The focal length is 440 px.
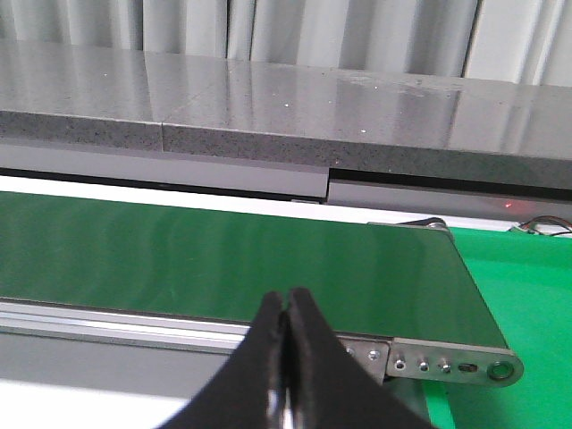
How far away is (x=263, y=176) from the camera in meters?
0.599

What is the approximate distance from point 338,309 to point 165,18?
990 mm

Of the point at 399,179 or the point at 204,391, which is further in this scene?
the point at 399,179

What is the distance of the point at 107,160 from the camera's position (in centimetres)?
60.2

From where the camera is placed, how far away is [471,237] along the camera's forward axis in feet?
1.609

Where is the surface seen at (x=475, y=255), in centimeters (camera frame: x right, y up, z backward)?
(21.4, -5.7, -49.3)

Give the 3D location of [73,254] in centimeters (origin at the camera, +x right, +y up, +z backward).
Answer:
(-16.0, -3.8, -33.9)

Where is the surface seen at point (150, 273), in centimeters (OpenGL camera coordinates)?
(-9.7, -5.0, -32.2)

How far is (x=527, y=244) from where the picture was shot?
1.601 ft

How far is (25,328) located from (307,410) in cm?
28.9

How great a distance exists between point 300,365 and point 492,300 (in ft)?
1.343

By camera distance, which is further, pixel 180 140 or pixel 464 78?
pixel 464 78

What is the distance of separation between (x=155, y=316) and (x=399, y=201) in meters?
0.410

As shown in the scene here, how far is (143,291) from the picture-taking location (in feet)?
0.993

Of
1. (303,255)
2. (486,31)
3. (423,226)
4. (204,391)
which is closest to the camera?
(204,391)

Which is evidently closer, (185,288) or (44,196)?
(185,288)

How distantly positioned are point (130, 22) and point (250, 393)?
116.1cm

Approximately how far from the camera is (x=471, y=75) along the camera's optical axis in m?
1.069

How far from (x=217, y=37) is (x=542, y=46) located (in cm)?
76.3

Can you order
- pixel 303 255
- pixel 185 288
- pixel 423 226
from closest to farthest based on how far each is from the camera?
pixel 185 288, pixel 303 255, pixel 423 226

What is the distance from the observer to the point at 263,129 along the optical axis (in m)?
0.579

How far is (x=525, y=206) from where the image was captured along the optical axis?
59.2cm

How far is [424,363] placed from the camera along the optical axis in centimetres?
27.5
